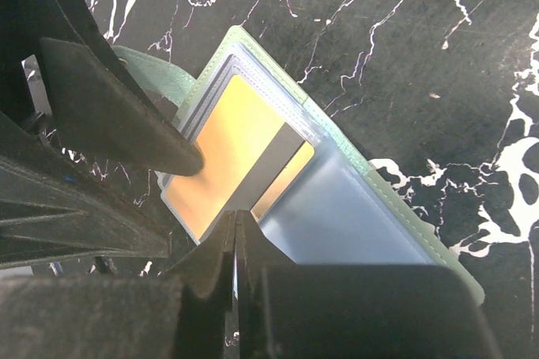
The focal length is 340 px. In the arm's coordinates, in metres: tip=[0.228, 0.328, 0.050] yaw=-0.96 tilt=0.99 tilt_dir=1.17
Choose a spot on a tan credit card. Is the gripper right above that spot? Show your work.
Tan credit card: at (258, 153)
Spot straight below the gripper: (253, 205)
Offset right in the picture ≈ 0.003 m
Offset up in the picture ≈ 0.026 m
Picture right, in the arm's axes = (cos(yaw), sin(yaw)) = (cos(-0.96), sin(-0.96)) = (0.574, -0.819)
Picture up, in the arm's axes = (-sin(yaw), cos(yaw)) = (0.819, 0.574)
Move = offset right × picture right + offset up × picture up = 0.003 × (0.574, -0.819) + 0.026 × (0.819, 0.574) = (0.023, 0.012) m
Goal = tip + move = (0.228, 0.328) + (0.023, 0.012) = (0.251, 0.340) m
Distance to move = √(0.023² + 0.012²) = 0.026 m
Lined up (within 0.02 m)? 0.026 ≥ 0.02, so no
